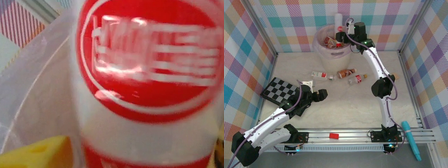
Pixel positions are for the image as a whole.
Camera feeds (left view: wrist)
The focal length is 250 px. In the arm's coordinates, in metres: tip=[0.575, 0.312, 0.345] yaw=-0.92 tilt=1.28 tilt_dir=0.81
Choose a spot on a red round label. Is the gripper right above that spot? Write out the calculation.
Red round label: at (154, 59)
Where the gripper would land: (143, 148)
Offset right in the picture ≈ 0.022 m
Offset up in the picture ≈ 0.006 m
Picture right, in the arm's axes = (cos(yaw), sin(yaw)) = (cos(-0.92), sin(-0.92)) = (0.606, -0.796)
Picture up, in the arm's axes = (-sin(yaw), cos(yaw)) = (0.796, 0.606)
Move = offset right × picture right + offset up × picture up = 0.022 × (0.606, -0.796) + 0.006 × (0.796, 0.606) = (0.018, -0.014) m
New position = tip + move = (0.575, 0.312) + (0.018, -0.014) = (0.593, 0.298) m
Length of the move = √(0.018² + (-0.014)²) = 0.023 m
Lined up (within 0.02 m)? 0.023 ≥ 0.02, so no
